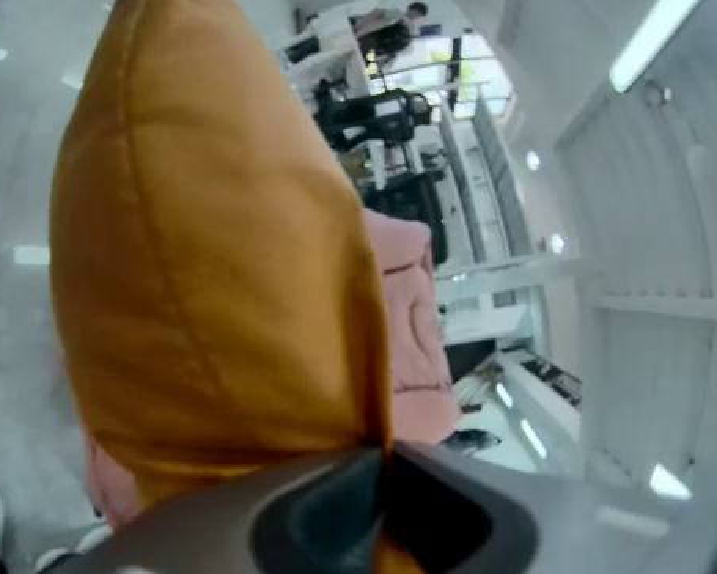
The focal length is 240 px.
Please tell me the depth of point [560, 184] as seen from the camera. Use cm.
Its depth is about 206.9 cm.
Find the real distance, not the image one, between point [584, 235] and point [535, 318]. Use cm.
Roughly 578.2 cm in a straight line.
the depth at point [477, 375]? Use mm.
Roughly 5286 mm from the viewpoint.
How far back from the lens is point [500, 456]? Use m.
Roughly 3.488 m from the viewpoint.
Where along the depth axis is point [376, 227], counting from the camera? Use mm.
Maybe 596 mm.
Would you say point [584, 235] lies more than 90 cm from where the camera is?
yes
